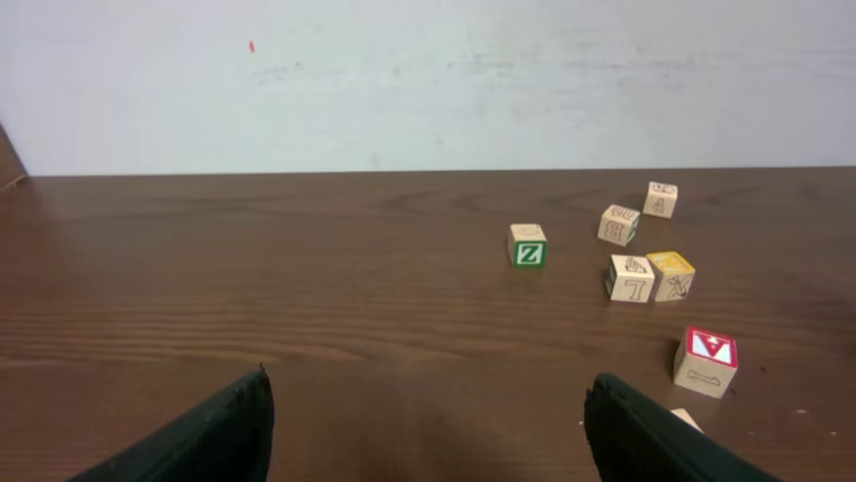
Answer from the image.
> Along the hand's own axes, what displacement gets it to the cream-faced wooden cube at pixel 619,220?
Right 18.8 centimeters, down 10.0 centimeters and forward 32.8 centimeters
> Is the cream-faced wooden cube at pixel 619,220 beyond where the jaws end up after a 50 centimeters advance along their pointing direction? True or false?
False
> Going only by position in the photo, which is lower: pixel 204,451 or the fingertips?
Pixel 204,451
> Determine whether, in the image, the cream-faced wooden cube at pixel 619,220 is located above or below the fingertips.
Above
